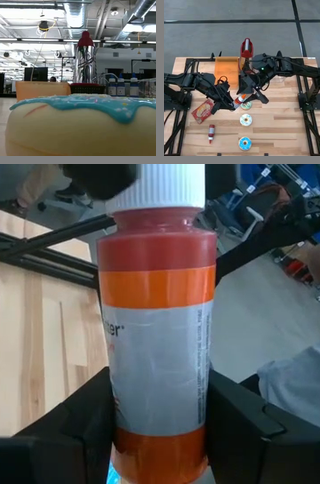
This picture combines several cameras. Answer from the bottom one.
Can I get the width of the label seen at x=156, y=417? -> roughly 2.9 centimeters
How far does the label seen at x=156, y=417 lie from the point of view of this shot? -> It's 8.4 centimeters away.
